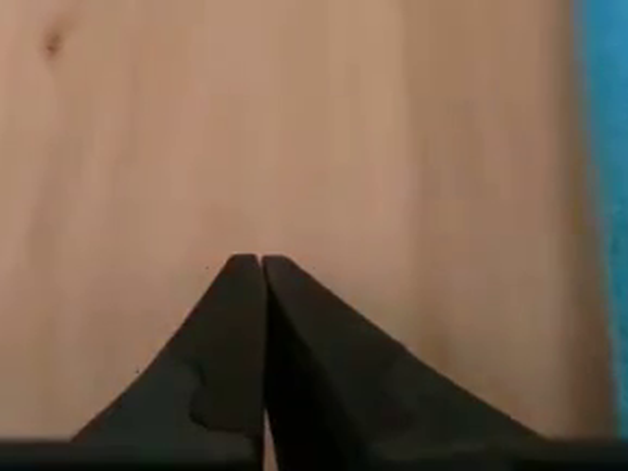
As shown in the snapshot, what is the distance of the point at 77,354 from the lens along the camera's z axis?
0.12m

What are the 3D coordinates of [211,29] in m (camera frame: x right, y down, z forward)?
(-0.020, -0.040, 0.132)

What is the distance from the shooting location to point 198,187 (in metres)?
0.13

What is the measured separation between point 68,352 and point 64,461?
9.2 centimetres

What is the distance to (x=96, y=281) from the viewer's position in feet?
0.40

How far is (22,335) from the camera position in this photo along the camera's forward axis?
0.12 meters

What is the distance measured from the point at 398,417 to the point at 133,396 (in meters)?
0.02

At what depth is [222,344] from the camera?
0.07 m

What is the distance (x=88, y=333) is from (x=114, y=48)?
54 mm

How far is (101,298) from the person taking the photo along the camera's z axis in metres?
0.12

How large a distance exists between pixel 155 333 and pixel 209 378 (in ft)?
0.19

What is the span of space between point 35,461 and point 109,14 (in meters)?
0.12

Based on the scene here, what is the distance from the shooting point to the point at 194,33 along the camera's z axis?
13.1cm

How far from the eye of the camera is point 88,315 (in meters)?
0.12

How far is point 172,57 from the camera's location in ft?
0.43

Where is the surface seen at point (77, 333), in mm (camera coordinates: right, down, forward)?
(-42, 17, 120)

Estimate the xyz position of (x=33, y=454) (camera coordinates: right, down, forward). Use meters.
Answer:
(-0.014, 0.011, 0.034)
